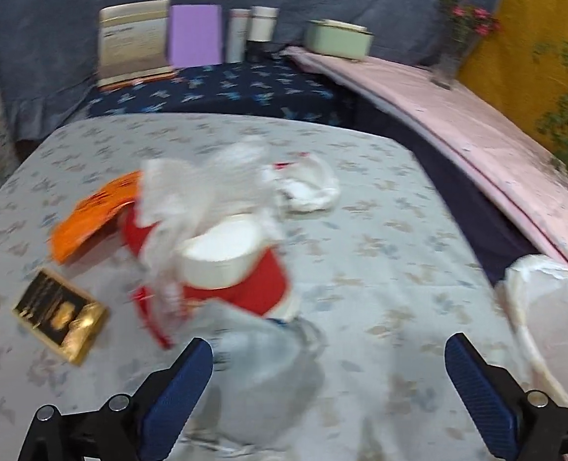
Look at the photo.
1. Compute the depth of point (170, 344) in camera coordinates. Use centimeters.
18.9cm
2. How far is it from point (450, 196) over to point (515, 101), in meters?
0.664m
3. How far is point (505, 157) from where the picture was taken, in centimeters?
53.1cm
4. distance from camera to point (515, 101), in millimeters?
838mm
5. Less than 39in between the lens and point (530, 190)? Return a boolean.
true
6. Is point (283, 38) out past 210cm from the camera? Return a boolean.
false
